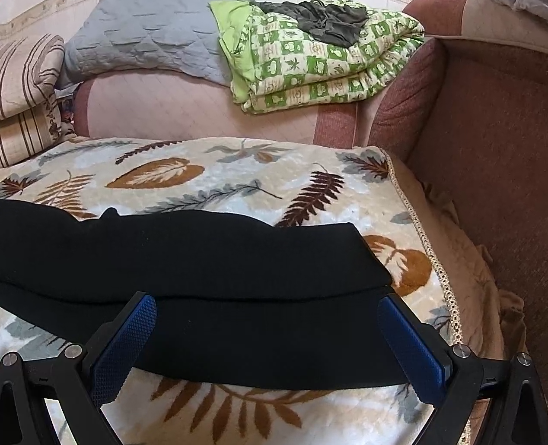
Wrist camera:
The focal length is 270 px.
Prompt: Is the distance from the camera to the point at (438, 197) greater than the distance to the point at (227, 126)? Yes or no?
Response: No

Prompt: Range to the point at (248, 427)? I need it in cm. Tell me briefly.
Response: Around 14.3 centimeters.

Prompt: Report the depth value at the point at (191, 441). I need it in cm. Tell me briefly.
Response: 12.7 centimeters, roughly.

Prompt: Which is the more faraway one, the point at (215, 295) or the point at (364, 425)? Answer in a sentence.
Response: I'd go with the point at (215, 295).

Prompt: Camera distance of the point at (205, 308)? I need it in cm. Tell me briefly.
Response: Roughly 20.9 centimeters from the viewpoint.

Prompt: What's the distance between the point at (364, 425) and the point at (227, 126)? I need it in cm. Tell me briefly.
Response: Estimated: 61.1 centimeters.

